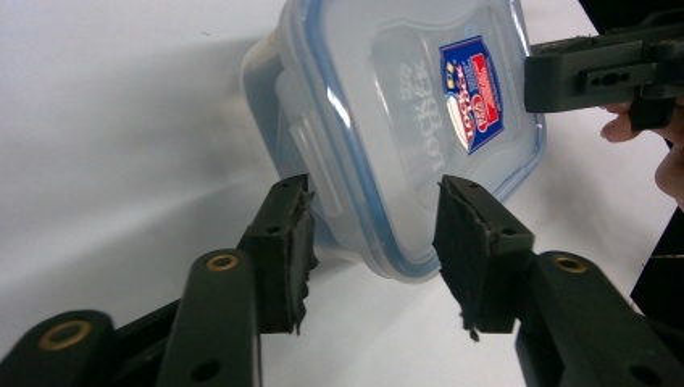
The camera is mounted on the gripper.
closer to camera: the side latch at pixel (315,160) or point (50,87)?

The side latch at pixel (315,160).

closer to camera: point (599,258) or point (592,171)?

Point (599,258).

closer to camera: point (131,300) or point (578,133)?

Point (131,300).

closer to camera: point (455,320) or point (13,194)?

Point (13,194).

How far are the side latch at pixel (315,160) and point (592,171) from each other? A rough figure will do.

29 cm.

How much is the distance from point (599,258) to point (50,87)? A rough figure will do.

31 cm.

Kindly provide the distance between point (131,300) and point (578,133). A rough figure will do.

33 cm.

